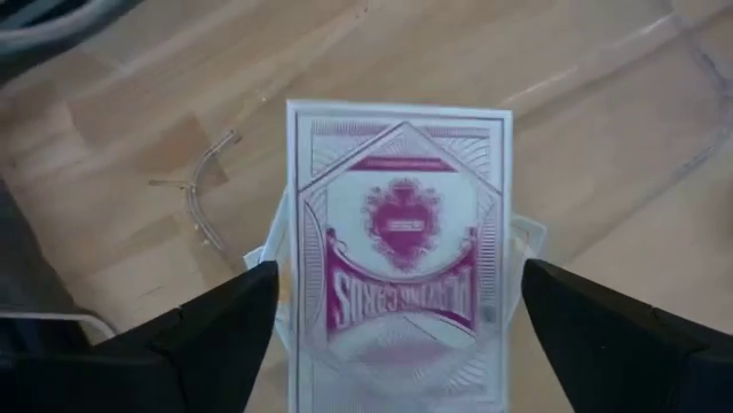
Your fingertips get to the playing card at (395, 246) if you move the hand 0.1 inches to the left, 0.3 inches up and 0.1 inches forward.
